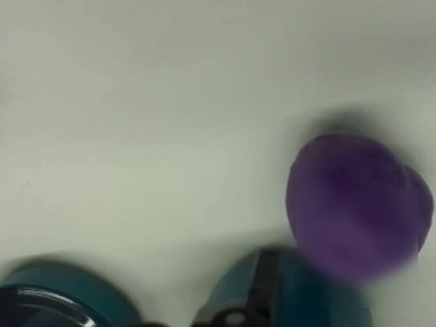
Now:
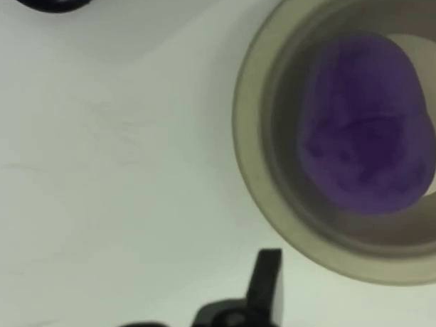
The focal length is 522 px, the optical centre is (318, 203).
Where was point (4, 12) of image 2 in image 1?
out of view
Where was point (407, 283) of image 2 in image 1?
out of view
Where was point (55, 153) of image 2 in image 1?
out of view
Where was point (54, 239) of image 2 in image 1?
out of view
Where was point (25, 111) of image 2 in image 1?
out of view
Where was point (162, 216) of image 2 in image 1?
out of view
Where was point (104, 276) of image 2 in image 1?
out of view
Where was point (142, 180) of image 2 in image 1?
out of view
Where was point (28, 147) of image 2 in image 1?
out of view
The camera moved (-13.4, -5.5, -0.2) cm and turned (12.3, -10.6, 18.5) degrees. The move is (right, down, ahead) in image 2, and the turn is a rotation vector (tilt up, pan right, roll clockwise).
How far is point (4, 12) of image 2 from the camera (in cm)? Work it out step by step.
Match in image 1: out of view, so can't triangulate
Depth ≈ 29.0 cm
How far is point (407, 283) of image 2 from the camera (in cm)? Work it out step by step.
Match in image 1: out of view, so can't triangulate
Depth ≈ 26.6 cm
